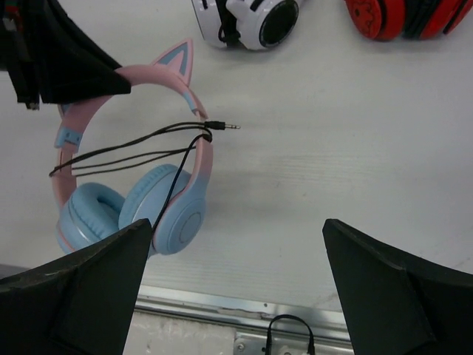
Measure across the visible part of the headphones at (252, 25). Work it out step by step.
Actual span ~ 12.9 cm
Edge pixels: (199, 25), (294, 25)
Apparent span = 294 - 199 = 95 px
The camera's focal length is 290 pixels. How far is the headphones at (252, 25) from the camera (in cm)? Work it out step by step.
Depth = focal length * actual span / apparent span = 290 * 12.9 / 95 = 39.4 cm
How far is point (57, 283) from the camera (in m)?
0.074
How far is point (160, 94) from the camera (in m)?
0.460
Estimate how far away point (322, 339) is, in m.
0.367
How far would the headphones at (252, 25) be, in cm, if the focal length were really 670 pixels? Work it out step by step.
Depth = focal length * actual span / apparent span = 670 * 12.9 / 95 = 91.0 cm
